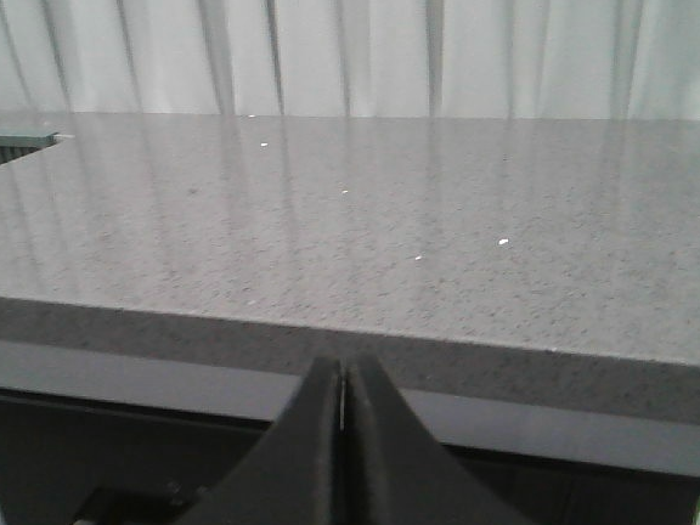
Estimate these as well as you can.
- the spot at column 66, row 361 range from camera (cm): 44.8
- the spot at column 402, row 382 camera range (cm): 37.4
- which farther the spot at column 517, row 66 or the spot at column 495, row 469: spot at column 517, row 66
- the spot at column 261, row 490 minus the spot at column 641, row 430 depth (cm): -27.3
